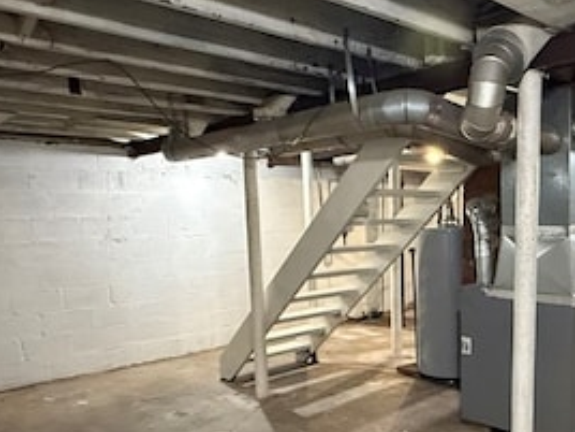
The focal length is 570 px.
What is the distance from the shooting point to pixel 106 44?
2.75m

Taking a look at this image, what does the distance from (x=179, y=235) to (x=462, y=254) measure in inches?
107

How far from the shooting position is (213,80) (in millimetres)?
3378

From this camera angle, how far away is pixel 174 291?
18.2 feet

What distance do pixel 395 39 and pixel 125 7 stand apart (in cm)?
128

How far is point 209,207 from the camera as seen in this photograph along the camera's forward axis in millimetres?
5773

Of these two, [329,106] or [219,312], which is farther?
[219,312]

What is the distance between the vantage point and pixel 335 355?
204 inches

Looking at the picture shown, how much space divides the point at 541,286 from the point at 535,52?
1.15 metres

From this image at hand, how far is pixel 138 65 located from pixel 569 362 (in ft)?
8.30

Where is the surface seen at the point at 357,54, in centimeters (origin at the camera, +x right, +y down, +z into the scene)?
(37, -76, 291)

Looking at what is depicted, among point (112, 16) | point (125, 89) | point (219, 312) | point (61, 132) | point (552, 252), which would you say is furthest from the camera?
point (219, 312)

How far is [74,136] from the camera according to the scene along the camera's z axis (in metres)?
4.93

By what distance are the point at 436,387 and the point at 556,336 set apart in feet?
5.10

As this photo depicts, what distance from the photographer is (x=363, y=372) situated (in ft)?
14.9

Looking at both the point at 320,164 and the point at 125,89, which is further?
the point at 320,164

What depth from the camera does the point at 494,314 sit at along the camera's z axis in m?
2.96

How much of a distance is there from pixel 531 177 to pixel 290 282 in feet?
6.39

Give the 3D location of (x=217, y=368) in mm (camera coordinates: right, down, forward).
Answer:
(-584, 1360, 4934)

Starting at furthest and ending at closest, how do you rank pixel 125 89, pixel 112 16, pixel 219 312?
pixel 219 312 → pixel 125 89 → pixel 112 16

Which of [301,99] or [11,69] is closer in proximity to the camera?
[11,69]

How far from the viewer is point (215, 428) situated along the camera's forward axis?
11.4 feet

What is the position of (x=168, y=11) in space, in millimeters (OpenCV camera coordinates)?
(-444, -777, 2514)
